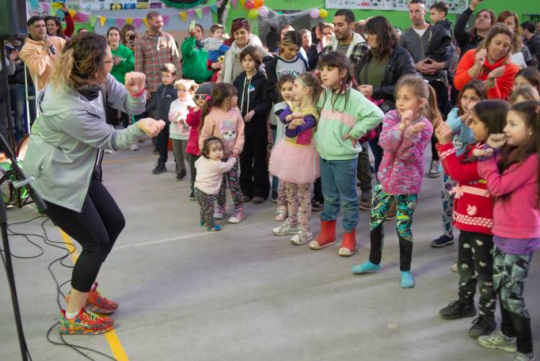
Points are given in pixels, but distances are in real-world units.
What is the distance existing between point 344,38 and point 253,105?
1.08 m

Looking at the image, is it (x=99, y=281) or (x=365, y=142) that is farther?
(x=365, y=142)

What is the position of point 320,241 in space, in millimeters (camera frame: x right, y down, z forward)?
(404, 487, 4594)

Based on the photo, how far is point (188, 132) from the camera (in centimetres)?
627

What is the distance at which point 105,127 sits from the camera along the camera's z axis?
3.06 meters

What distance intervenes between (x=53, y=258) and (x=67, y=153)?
5.73ft

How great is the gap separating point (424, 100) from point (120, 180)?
448 centimetres

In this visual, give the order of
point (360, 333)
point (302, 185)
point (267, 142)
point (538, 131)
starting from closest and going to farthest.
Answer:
point (538, 131), point (360, 333), point (302, 185), point (267, 142)

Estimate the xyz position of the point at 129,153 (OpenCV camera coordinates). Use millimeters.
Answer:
(-2144, -417, 8698)

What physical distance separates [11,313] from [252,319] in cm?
154

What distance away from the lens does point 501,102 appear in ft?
9.72

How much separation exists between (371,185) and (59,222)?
3726 millimetres

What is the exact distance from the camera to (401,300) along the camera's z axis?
3.63 metres

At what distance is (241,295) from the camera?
148 inches

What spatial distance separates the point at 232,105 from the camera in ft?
17.4

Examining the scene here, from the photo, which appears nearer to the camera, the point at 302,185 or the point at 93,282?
the point at 93,282

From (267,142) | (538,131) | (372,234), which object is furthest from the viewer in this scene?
(267,142)

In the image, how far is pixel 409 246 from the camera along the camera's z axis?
3.84 m

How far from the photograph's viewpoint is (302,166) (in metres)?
4.63

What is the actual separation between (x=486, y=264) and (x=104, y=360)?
2090 millimetres

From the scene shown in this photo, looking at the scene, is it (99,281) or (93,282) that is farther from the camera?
(99,281)

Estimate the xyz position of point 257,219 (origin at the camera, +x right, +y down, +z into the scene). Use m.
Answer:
(-0.12, 0.37, 5.43)

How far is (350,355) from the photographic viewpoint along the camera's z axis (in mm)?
3011
